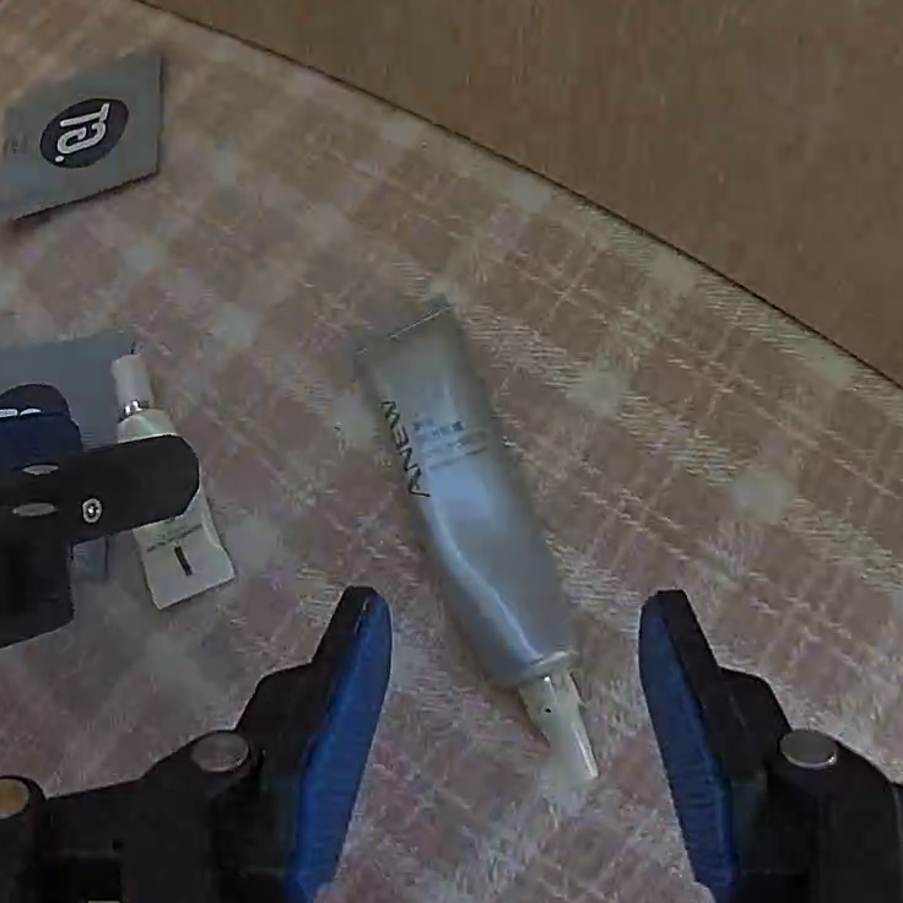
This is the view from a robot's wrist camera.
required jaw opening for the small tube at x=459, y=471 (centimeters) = 2.5
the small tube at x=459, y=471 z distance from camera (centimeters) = 17.2
